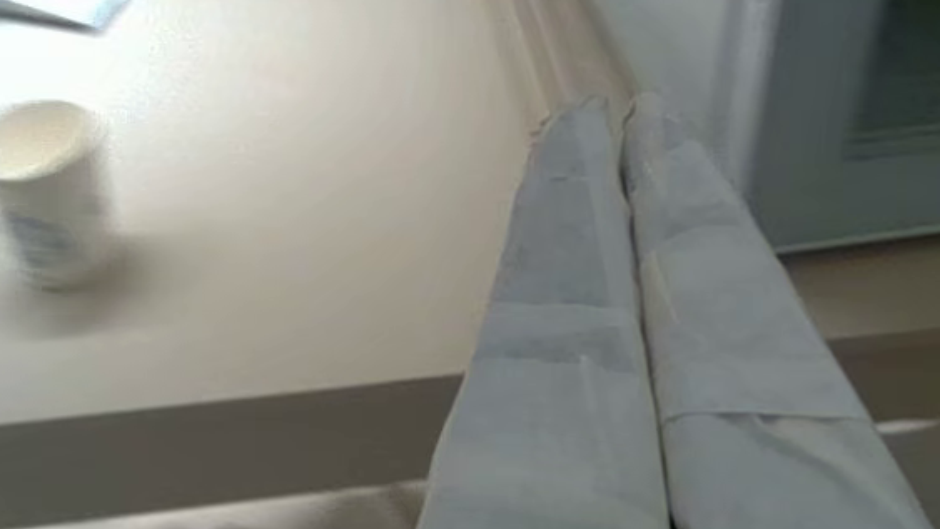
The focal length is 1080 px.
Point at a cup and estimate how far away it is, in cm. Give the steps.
Position in the image: (35, 141)
Opposite edges: (30, 103), (41, 288)
Apparent span = sqrt((41 - 30)^2 + (288 - 103)^2) = 185 px
Real span: about 10.6 cm
Distance = focal length * real span / apparent span = 1080 * 10.6 / 185 = 61.9 cm
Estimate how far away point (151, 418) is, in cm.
56.9
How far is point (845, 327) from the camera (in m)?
0.629
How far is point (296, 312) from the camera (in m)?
0.622
